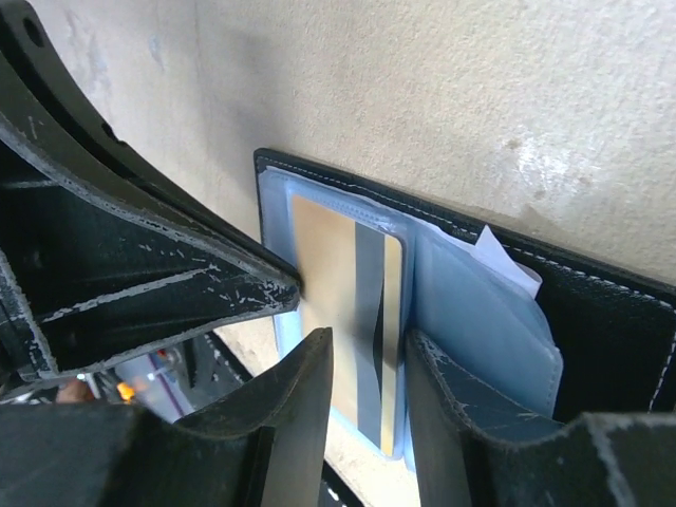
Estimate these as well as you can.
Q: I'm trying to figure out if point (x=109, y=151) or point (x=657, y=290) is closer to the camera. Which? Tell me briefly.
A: Closer: point (x=657, y=290)
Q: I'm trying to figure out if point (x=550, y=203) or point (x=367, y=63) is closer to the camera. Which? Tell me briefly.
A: Closer: point (x=550, y=203)
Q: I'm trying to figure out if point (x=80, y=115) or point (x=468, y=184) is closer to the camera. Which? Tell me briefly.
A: Closer: point (x=468, y=184)
